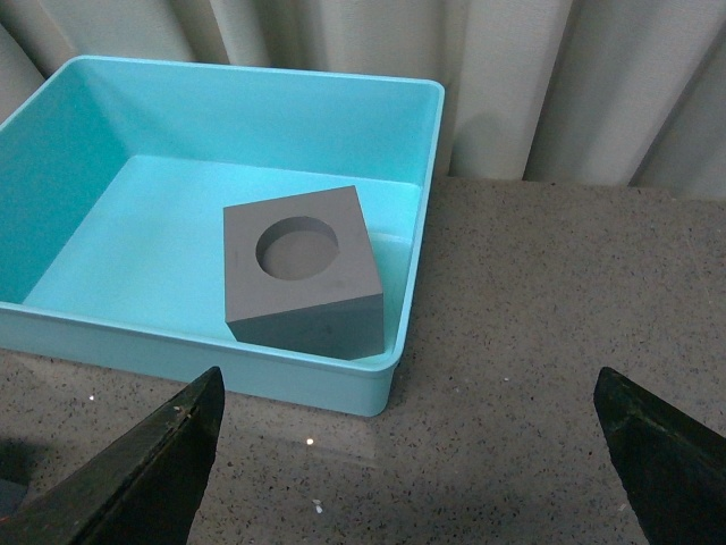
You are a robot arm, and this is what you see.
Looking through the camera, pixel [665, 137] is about 40 cm away.
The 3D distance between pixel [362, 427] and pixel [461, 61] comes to 30 cm.
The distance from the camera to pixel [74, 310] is 35 cm.
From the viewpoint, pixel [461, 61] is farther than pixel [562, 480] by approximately 10 cm.
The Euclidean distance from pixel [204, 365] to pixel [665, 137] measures 42 cm.
